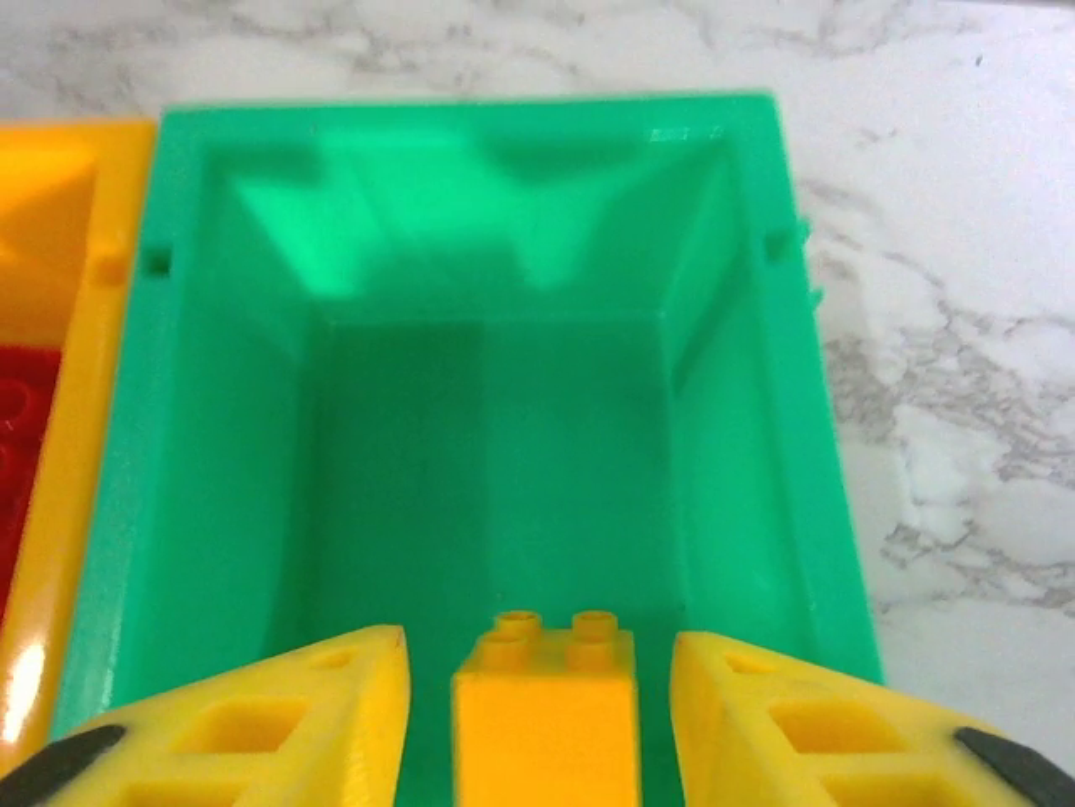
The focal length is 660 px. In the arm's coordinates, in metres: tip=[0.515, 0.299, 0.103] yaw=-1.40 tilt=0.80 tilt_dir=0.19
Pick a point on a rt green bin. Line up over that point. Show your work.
Rt green bin: pixel (748, 422)
Spot straight below the gripper: (550, 663)
Offset right in the picture ~ 0.038 m
Offset up in the picture ~ 0.041 m
Picture right, in the arm's axes = (cos(yaw), sin(yaw)) = (cos(-1.40), sin(-1.40)) = (0.170, -0.985)
Picture up, in the arm's axes = (-sin(yaw), cos(yaw)) = (0.985, 0.170)
Move = offset right * picture right + offset up * picture up = 0.038 * (0.170, -0.985) + 0.041 * (0.985, 0.170) = (0.047, -0.030) m
Goal = tip + move = (0.515, 0.299) + (0.047, -0.030) = (0.562, 0.269) m
Distance to move = sqrt(0.047**2 + (-0.030)**2) = 0.056 m
Lined up before moving (within 0.02 m)? 0.056 >= 0.02, so no
